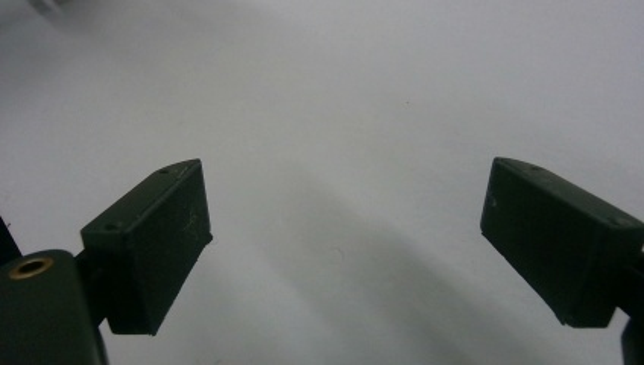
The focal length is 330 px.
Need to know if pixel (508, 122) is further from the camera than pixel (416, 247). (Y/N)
Y
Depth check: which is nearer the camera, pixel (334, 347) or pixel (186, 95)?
pixel (334, 347)
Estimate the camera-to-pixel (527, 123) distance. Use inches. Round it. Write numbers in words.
six inches
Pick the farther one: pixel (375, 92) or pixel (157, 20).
pixel (157, 20)
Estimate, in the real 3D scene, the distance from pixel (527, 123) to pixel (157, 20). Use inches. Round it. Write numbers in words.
eleven inches
